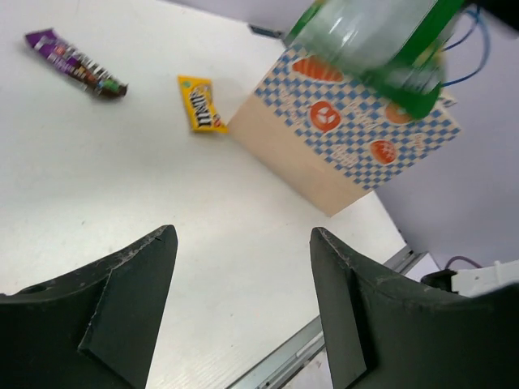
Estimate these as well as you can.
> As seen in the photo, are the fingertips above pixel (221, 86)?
no
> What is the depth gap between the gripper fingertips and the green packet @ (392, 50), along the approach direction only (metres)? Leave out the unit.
0.111
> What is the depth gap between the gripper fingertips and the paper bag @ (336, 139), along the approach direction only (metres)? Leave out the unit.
0.318
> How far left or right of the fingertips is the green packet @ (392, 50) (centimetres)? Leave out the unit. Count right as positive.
+8.9
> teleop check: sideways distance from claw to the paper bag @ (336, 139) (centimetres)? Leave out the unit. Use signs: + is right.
+13.7
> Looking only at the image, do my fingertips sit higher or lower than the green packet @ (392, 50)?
lower
